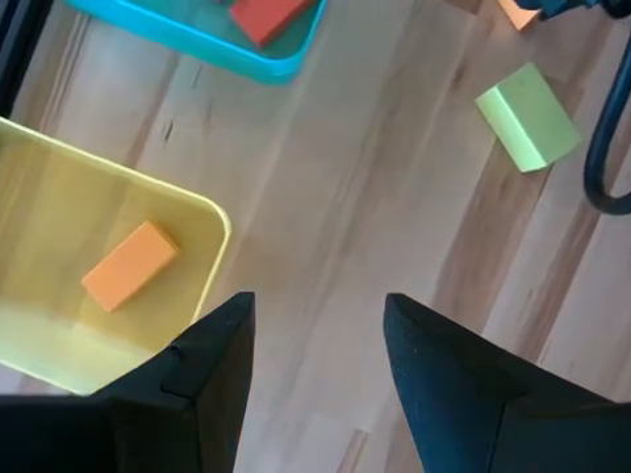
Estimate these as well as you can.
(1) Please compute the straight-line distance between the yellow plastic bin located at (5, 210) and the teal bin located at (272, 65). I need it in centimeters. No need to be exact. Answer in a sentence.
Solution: The actual distance between the yellow plastic bin located at (5, 210) and the teal bin located at (272, 65) is close to 21 centimeters.
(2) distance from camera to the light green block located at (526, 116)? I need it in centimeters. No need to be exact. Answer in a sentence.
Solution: Seen from the camera, the light green block located at (526, 116) lies at a depth of 26 centimeters.
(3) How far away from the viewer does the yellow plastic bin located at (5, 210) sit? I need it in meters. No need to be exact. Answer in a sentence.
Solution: Seen from the camera, the yellow plastic bin located at (5, 210) lies at a depth of 0.29 meters.
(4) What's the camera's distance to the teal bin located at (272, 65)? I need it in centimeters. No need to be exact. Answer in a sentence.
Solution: The z-distance from the camera to the teal bin located at (272, 65) is 23 centimeters.
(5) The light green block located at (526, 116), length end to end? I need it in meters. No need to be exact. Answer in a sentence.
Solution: In real life, the light green block located at (526, 116) is about 0.06 meters long.
